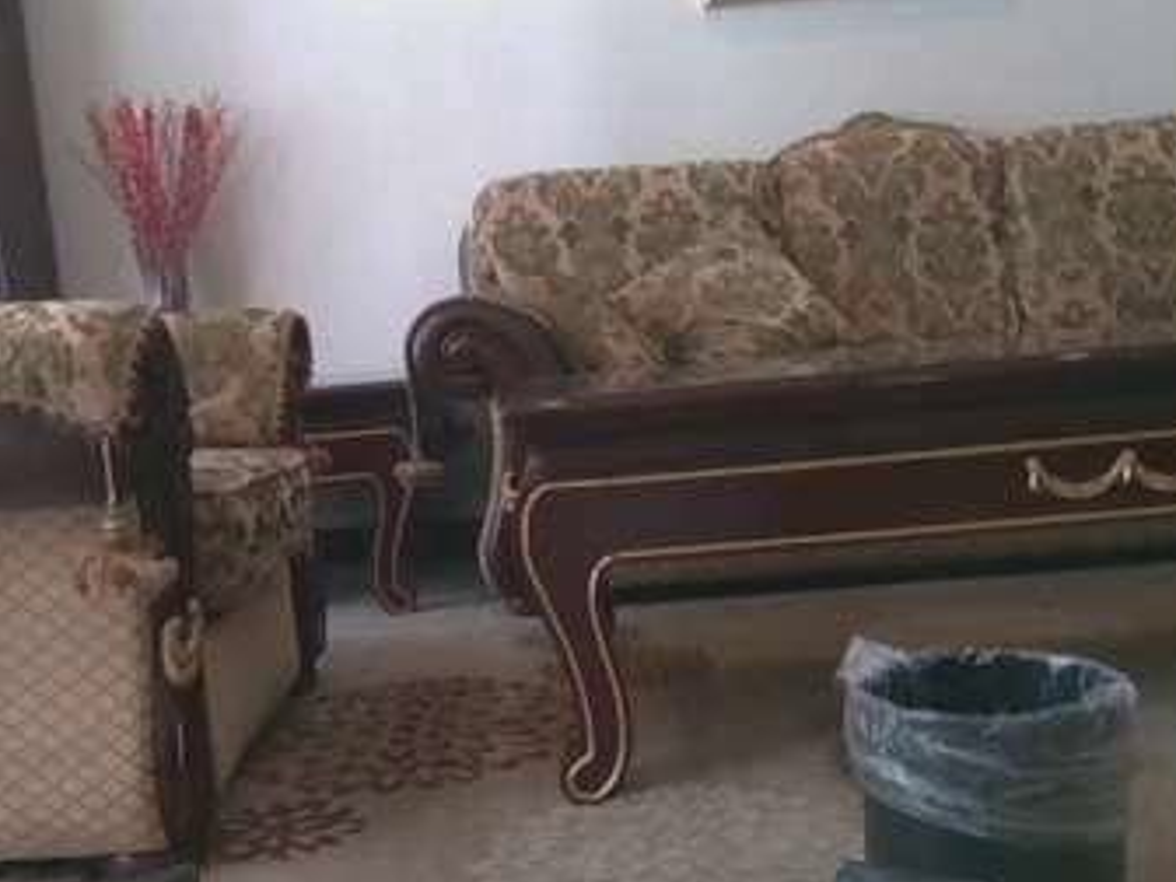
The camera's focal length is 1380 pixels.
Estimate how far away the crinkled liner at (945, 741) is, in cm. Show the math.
True span ≈ 22.3 cm
Endpoints: (844, 733), (1130, 757)
Apparent span = √((1130 − 844)² + (757 − 733)²) = 287 px
Distance = focal length × true span ÷ apparent span = 1380 × 22.3 ÷ 287 = 107.2 cm
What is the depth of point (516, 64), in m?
3.570
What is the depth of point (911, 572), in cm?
270.0
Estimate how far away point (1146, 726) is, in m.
1.806
